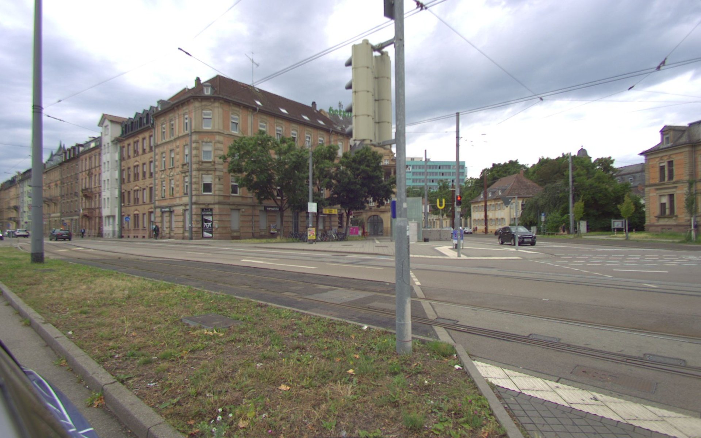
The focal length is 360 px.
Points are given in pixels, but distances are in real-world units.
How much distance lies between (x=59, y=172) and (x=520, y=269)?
92593 millimetres

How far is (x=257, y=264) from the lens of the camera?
14700mm

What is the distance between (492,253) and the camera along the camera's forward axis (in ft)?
65.4

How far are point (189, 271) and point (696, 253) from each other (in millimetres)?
22577

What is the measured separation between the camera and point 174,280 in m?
10.1

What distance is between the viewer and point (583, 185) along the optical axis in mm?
56850

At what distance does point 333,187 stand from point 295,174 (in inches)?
551

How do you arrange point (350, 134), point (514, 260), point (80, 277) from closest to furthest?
point (350, 134)
point (80, 277)
point (514, 260)

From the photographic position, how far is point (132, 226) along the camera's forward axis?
5100 centimetres

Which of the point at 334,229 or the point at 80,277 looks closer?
the point at 80,277

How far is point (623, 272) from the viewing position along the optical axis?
37.1 feet

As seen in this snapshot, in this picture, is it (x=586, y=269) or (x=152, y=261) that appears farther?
(x=152, y=261)

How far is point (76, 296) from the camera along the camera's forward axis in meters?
7.21

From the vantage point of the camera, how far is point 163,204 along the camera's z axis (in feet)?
146

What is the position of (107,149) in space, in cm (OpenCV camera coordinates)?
(-3663, -1025, 5624)

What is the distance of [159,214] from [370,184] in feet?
86.8

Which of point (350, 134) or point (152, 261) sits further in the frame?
point (152, 261)

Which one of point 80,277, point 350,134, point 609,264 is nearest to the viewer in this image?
point 350,134

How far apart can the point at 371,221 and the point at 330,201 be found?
27.2m

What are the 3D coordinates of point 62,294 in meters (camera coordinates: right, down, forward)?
(-5.70, 1.51, 7.35)

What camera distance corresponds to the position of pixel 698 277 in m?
9.99

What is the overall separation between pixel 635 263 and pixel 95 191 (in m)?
71.5

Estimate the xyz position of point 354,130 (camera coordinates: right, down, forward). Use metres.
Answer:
(0.10, -0.94, 4.03)
